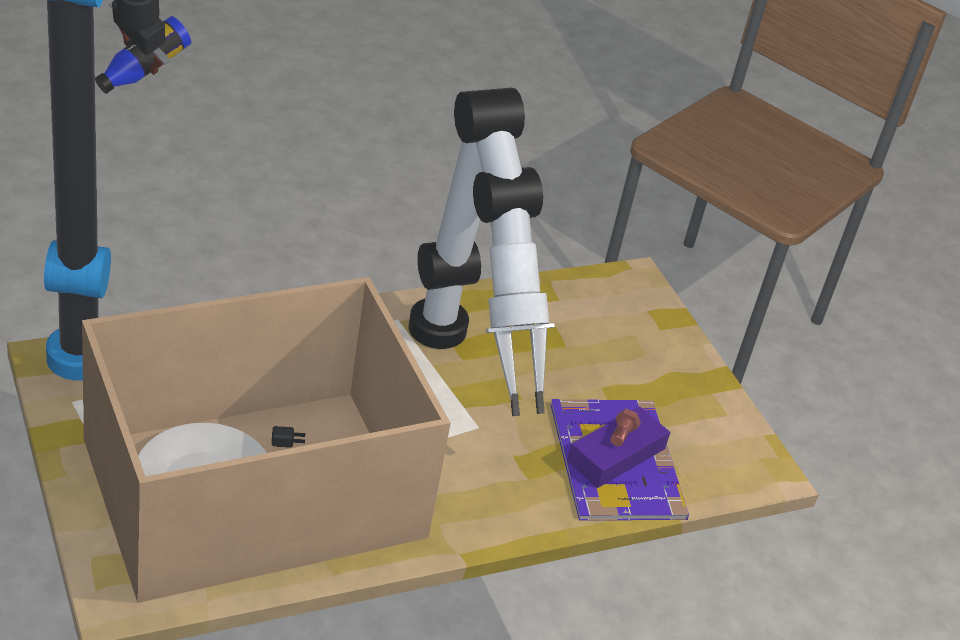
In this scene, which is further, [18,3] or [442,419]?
[18,3]

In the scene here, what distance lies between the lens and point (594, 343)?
2522 mm

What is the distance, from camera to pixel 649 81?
4.54 metres

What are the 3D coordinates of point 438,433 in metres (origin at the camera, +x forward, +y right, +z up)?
(2.019, -0.053, -0.145)

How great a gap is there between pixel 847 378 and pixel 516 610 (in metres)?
1.11

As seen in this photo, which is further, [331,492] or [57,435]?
[57,435]

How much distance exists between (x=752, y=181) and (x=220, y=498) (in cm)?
178.2

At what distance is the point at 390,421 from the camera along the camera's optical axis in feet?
7.21

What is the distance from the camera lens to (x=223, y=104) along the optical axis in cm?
412.0

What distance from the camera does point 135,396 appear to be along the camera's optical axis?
217.0cm

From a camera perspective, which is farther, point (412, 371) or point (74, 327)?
point (74, 327)

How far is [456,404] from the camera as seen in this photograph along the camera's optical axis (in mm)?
2365

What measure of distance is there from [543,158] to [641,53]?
0.69 metres

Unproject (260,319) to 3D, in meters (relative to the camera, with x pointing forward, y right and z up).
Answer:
(2.170, -0.301, 0.001)

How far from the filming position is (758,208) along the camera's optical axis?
10.849 ft

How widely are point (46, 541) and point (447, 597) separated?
29.71 inches

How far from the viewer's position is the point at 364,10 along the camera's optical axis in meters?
4.60
